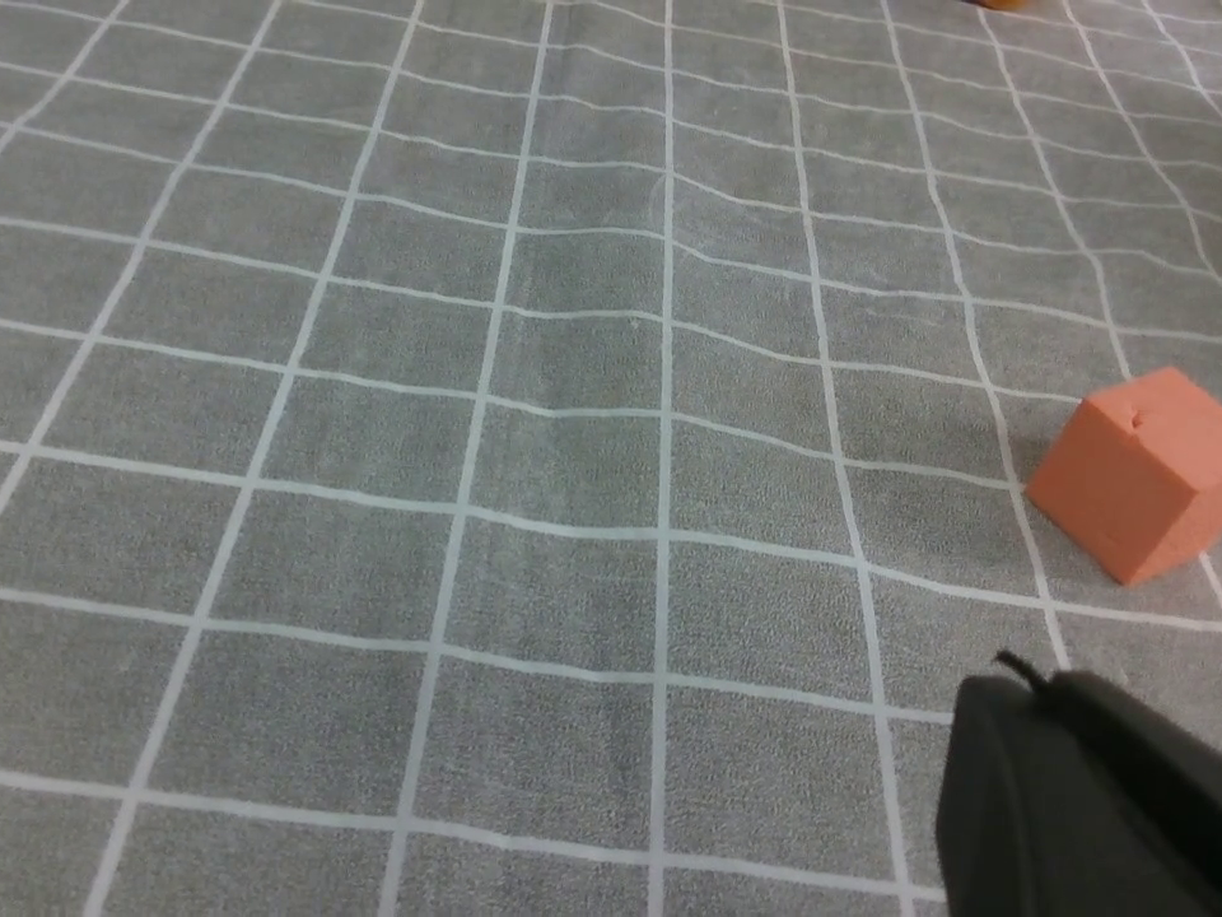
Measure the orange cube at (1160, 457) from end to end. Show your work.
Real span ≈ 4.7 cm
Opposite edges: (1084, 548), (1211, 397)
Span in the image = √((1211 − 1084)² + (548 − 397)²) = 197 px
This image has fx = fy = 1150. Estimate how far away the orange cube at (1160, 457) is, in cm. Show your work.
Distance from the camera = focal length × real span / span in the image = 1150 × 4.7 / 197 = 27.4 cm
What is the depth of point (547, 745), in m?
0.222
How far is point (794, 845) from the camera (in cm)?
21.6
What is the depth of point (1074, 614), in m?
0.271
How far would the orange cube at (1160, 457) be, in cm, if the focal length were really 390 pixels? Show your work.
Distance from the camera = focal length × real span / span in the image = 390 × 4.7 / 197 = 9.3 cm
